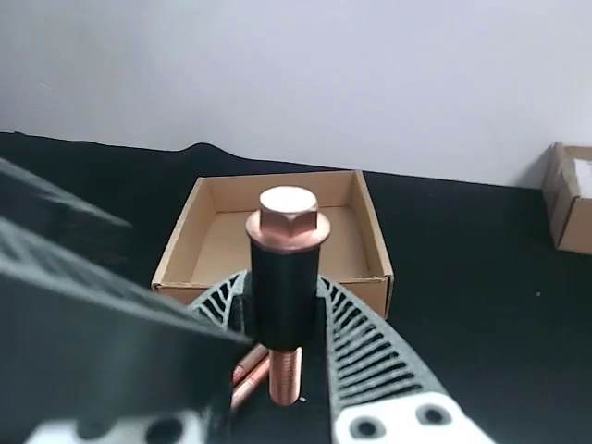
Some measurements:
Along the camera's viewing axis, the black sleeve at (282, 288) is 4.5 inches out.
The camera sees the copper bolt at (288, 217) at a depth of 4.1 inches.
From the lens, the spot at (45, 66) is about 20.8 inches away.
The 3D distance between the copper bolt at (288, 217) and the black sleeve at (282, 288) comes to 0.8 inches.
